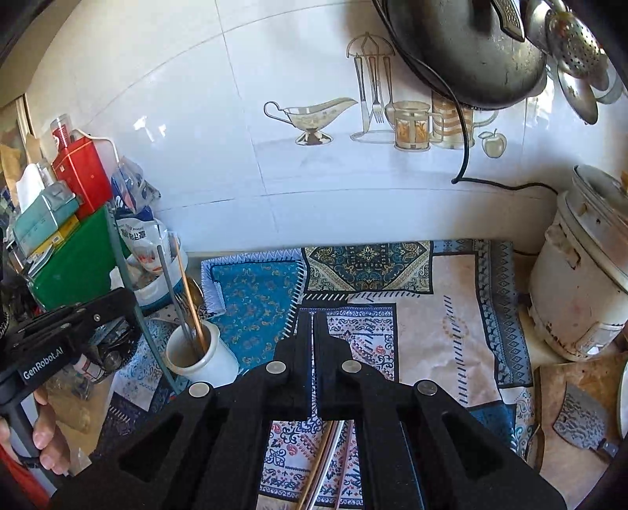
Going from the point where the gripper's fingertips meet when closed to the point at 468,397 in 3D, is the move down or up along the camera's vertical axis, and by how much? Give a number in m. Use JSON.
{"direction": "down", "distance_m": 0.160}

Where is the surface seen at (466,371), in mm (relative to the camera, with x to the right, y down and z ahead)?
(236, 166, 272)

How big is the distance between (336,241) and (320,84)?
27.5cm

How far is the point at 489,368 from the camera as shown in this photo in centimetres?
25.9

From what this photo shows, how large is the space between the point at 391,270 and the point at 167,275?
388 millimetres

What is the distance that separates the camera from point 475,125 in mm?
246

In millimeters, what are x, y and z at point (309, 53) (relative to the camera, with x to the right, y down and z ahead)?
(3, -272, 235)

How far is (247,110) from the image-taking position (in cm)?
30.7

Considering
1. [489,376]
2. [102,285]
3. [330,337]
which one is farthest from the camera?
[102,285]

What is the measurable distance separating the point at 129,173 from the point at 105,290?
0.291 metres

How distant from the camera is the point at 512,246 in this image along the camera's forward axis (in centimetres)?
33.9

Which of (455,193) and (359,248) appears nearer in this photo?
(455,193)

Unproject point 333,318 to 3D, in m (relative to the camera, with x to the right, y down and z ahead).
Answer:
(0.045, 0.099, 0.399)

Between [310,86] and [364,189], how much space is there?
0.591ft

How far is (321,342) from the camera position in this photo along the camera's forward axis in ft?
0.301

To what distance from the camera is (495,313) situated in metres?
0.328

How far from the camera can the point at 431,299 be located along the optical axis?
0.386 m

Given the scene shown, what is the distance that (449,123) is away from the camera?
25.9 cm

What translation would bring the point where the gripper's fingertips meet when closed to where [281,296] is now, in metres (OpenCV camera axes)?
(-0.050, 0.035, 0.329)

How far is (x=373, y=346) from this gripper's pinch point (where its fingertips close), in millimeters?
261

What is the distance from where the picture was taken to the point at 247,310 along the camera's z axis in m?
0.445

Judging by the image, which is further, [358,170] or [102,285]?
[102,285]

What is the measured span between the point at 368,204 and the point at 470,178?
176mm

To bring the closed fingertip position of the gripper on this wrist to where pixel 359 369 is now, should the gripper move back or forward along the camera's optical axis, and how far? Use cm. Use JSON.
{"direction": "back", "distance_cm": 5.3}

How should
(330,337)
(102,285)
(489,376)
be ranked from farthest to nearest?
1. (102,285)
2. (489,376)
3. (330,337)

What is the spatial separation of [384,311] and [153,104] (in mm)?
556

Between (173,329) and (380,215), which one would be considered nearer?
(380,215)
